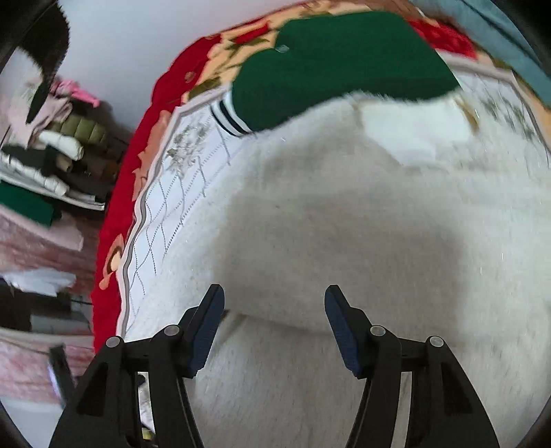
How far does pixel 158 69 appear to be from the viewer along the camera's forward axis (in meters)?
0.706

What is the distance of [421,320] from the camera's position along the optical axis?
135mm

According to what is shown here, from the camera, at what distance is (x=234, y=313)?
0.677 ft

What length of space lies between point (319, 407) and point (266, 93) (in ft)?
1.268

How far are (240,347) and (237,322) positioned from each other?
1.11 inches

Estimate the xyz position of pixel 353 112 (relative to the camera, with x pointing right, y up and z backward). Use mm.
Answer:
(95, 150, -220)

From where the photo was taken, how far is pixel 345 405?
0.454 ft

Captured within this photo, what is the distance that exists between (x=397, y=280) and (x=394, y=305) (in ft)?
0.069

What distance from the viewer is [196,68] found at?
0.563m

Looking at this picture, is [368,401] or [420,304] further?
[420,304]

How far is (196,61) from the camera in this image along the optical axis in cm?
57.0

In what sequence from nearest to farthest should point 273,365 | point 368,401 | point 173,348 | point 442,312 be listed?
1. point 368,401
2. point 173,348
3. point 442,312
4. point 273,365

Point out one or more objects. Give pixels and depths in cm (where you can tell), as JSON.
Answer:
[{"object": "fluffy white knit garment", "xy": [344, 234], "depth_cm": 19.4}, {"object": "green sweater", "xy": [338, 62]}]

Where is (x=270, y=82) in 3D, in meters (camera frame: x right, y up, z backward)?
(-0.010, 0.221, -0.252)

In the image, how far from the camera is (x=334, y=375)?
15.3cm

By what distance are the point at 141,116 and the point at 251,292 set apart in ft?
4.707

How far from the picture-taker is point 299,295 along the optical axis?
0.608ft

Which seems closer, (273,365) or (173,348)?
(173,348)
